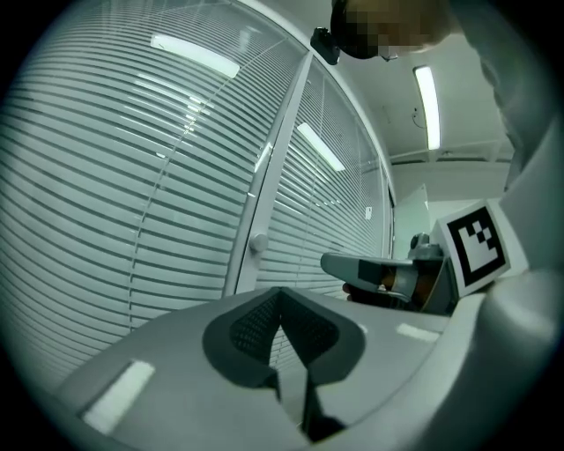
the knob at (259, 242) distance from viewpoint: 21.4 centimetres
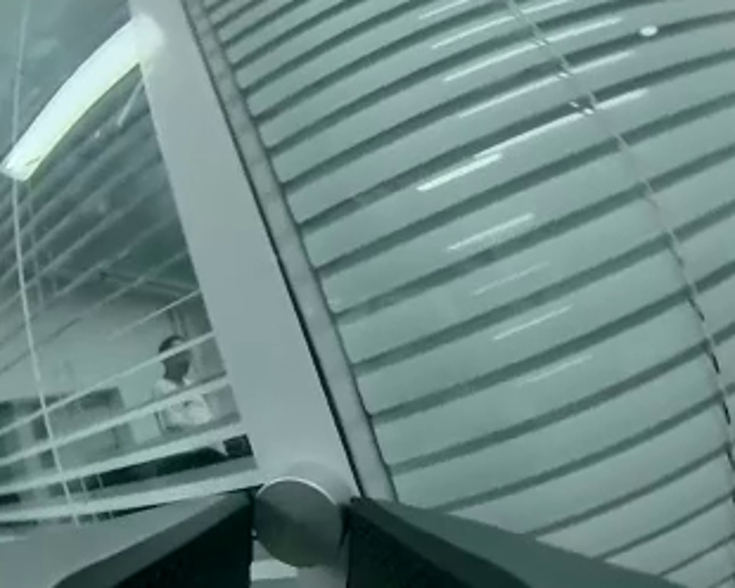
the small round knob at (299, 520) distance from viewpoint: 9.5 centimetres
